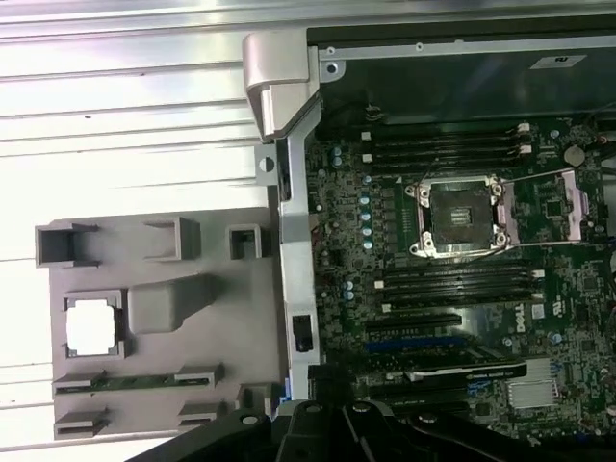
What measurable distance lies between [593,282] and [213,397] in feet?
1.252

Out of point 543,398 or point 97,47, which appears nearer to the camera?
point 543,398

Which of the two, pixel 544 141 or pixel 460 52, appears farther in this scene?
pixel 544 141

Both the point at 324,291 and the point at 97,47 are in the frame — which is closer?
the point at 324,291

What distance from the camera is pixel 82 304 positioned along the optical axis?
0.349 metres

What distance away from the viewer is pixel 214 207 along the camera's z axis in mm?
373

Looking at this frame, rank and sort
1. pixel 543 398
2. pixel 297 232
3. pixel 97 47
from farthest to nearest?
1. pixel 97 47
2. pixel 543 398
3. pixel 297 232

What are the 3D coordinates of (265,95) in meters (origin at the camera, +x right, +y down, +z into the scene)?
(-0.024, -0.080, 0.217)

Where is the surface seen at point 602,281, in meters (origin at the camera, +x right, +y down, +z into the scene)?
(0.284, 0.044, 0.363)

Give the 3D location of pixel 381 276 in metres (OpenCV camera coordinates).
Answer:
(0.066, 0.037, 0.342)

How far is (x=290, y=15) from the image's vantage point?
0.384 m

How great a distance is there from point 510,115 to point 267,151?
0.263 metres

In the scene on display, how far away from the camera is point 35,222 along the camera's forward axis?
370mm

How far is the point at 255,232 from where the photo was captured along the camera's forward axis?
0.333 m

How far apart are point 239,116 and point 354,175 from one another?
129 mm

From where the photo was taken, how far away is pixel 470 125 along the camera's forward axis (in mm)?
364

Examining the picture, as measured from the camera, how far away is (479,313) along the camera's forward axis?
1.176 feet

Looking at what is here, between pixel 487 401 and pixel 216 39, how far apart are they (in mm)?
441

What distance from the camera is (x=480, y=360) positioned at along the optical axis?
0.292 m

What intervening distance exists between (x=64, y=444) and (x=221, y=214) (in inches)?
10.60

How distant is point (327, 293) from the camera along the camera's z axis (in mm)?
356

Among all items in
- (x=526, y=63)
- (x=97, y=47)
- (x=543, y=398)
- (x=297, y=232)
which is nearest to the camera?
(x=297, y=232)

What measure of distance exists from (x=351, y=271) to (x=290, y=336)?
162 millimetres
